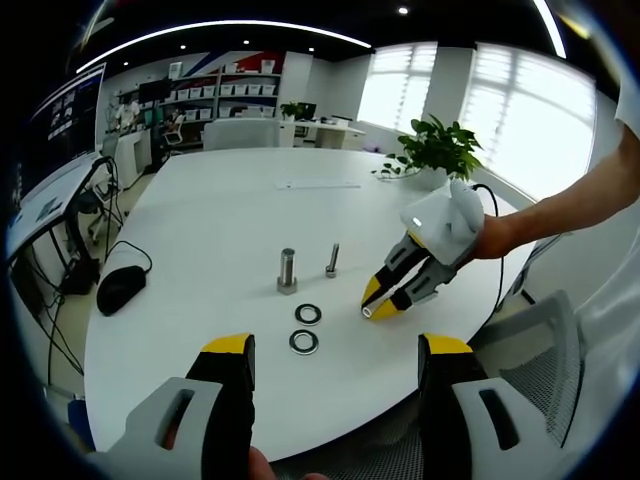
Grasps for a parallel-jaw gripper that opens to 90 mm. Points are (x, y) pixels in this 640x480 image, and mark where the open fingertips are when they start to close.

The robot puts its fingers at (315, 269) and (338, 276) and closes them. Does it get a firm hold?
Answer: No

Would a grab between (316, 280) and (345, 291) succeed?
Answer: No

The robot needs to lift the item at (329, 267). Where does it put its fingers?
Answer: [[322, 257], [343, 264]]

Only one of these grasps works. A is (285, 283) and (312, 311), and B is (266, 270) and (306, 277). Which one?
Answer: B

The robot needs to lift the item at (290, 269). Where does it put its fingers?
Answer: [[276, 258], [299, 281]]

